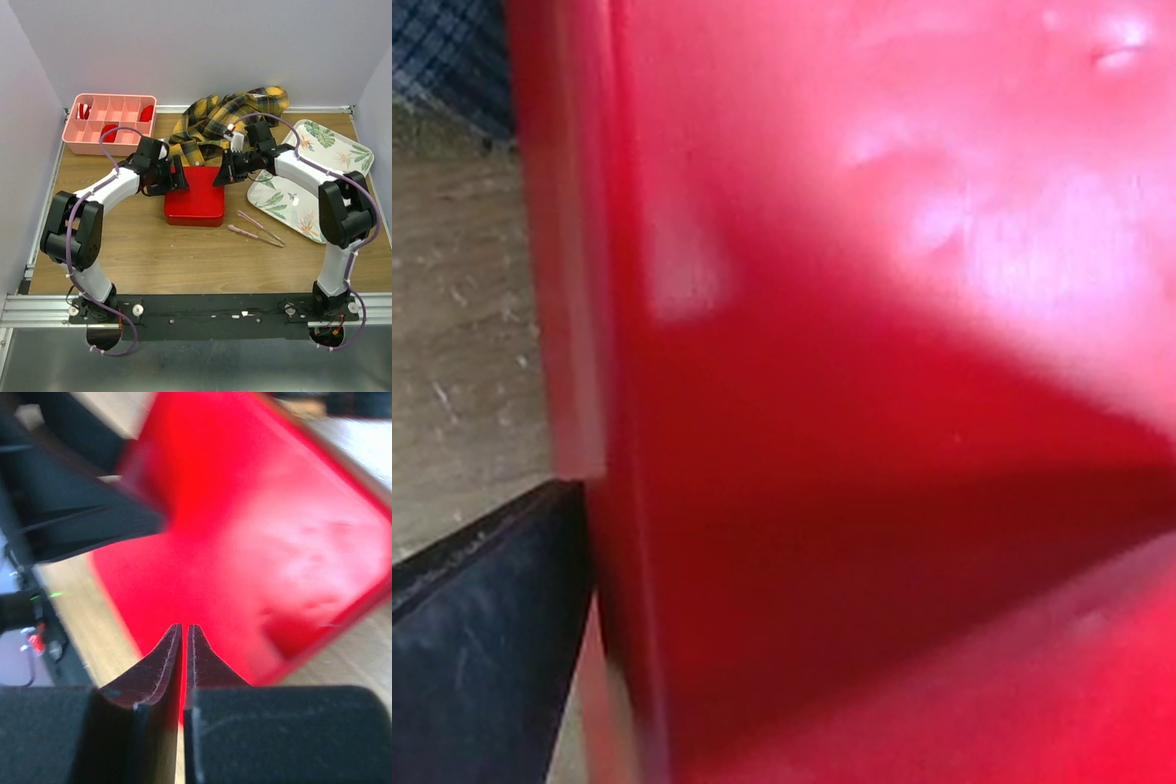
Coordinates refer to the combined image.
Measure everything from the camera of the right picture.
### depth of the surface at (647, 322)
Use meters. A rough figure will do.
0.11 m, roughly.

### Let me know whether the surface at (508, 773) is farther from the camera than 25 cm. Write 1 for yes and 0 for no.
0

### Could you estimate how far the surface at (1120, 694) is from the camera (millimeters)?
Roughly 149 mm.

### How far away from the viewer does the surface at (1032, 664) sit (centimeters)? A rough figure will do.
Roughly 14 cm from the viewpoint.

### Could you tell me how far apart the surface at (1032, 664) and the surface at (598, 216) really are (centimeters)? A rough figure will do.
About 8 cm.

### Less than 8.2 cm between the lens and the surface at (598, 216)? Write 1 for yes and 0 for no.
0

